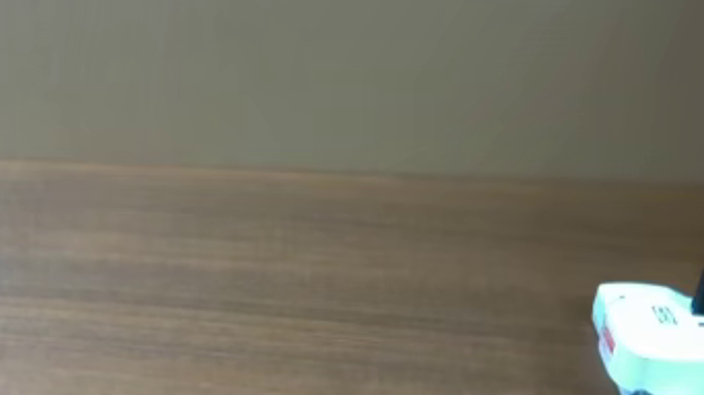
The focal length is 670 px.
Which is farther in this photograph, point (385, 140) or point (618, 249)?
point (385, 140)

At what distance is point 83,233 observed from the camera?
0.526 metres

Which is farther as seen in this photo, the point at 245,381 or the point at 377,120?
the point at 377,120

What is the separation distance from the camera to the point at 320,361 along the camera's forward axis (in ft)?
1.298

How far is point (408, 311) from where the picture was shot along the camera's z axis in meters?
0.443

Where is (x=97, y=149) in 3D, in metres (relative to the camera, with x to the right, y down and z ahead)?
(-0.254, -0.048, 0.650)

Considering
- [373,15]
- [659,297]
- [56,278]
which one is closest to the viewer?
[659,297]

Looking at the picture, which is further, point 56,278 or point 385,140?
point 385,140

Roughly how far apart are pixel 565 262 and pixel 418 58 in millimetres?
215

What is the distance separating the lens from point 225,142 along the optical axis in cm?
63.9

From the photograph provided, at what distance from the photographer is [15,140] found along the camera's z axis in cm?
65.2

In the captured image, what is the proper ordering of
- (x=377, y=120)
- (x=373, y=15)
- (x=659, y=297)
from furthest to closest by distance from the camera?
(x=377, y=120)
(x=373, y=15)
(x=659, y=297)

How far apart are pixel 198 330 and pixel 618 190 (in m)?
0.398

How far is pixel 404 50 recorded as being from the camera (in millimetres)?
589

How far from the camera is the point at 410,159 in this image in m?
0.635

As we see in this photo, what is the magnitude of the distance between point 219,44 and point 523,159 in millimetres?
299

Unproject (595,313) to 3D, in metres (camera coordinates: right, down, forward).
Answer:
(0.149, 0.071, 0.422)

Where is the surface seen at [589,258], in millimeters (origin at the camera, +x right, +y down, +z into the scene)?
(175, 45, 509)

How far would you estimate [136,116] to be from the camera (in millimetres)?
632

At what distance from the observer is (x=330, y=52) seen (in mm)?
593

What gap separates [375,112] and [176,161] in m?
0.203

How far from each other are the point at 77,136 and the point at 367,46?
0.987ft

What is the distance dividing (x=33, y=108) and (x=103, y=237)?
200mm
